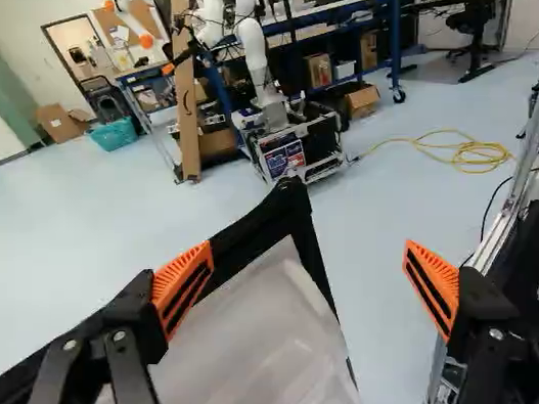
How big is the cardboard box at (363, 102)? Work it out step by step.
Real size ~ 25.2 cm
Opposite edges: (360, 90), (367, 115)
Size in pixels = sqrt((367 - 360)**2 + (115 - 90)**2) = 26 px
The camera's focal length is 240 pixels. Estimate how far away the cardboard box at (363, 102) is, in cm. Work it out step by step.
Distance from the camera = focal length * real size / size in pixels = 240 * 25.2 / 26 = 232.6 cm
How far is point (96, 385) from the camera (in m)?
0.11
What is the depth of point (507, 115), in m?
1.95
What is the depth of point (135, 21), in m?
3.64
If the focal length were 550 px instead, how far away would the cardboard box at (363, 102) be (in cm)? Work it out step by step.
Distance from the camera = focal length * real size / size in pixels = 550 * 25.2 / 26 = 533.1 cm
